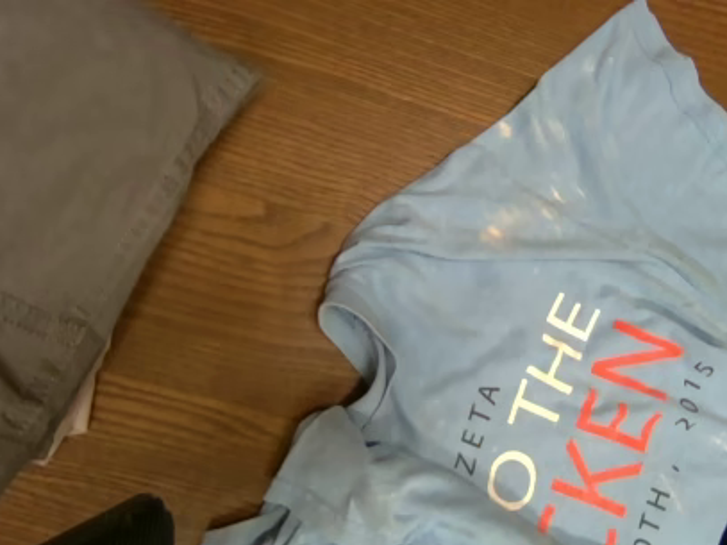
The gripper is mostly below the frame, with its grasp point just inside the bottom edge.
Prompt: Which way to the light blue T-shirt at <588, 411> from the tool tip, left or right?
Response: right

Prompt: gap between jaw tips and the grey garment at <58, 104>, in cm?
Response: about 28.2 cm

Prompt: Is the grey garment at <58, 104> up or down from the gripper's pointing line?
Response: up

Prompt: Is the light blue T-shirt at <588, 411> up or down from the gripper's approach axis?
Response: down

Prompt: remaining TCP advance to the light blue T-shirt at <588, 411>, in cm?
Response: about 25.1 cm

